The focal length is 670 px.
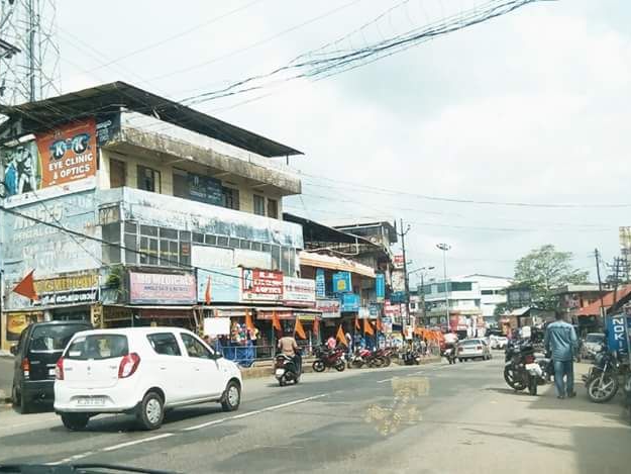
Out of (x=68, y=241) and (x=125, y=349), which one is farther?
(x=68, y=241)

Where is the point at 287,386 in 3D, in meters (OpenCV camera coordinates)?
(-0.81, 4.26, 19.01)

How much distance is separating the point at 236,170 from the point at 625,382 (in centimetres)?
2503

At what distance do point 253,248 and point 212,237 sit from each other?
3437 millimetres

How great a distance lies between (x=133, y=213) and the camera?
26.8m

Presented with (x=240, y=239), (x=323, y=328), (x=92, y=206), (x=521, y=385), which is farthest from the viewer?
(x=323, y=328)

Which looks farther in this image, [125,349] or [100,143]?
[100,143]

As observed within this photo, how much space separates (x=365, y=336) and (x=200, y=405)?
1403 inches

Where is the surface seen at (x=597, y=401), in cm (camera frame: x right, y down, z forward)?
(532, 311, 1255)

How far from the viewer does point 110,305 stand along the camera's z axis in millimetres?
26055

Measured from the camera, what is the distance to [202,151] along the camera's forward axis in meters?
31.1

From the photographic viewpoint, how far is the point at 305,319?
120 feet

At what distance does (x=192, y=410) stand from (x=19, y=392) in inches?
198

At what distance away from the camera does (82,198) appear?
27613 mm

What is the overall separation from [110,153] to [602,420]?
22.8 m

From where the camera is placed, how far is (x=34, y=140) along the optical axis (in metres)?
29.6

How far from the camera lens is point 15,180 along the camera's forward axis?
30.4 m

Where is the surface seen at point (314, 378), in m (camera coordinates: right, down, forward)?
(-0.04, 4.99, 23.53)

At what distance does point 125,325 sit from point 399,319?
124ft

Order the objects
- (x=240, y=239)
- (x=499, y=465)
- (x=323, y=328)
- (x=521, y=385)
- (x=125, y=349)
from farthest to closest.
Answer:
(x=323, y=328) → (x=240, y=239) → (x=521, y=385) → (x=125, y=349) → (x=499, y=465)

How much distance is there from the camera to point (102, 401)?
9.94 m

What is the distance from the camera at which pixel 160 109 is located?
30.3 m

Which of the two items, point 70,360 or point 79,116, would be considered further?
point 79,116
